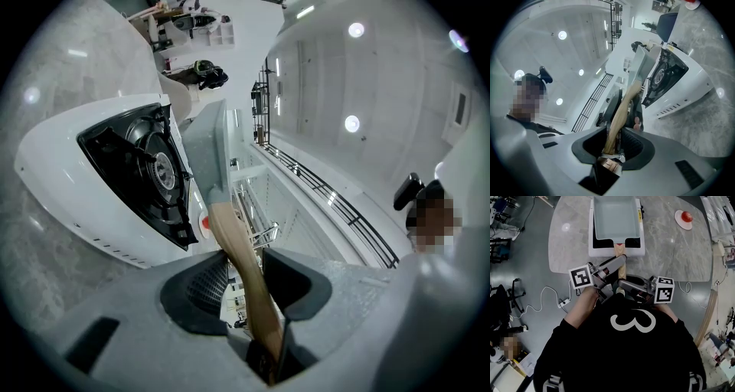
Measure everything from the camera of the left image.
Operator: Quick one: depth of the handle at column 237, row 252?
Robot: approx. 9.4 cm
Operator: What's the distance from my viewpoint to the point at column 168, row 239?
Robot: approx. 13.1 cm
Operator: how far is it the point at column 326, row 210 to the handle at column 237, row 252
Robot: approx. 228.9 cm
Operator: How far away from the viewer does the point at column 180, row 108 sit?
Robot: approx. 61.7 cm
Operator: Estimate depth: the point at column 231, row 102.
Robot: approx. 300.9 cm
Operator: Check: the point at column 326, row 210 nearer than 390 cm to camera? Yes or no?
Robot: yes
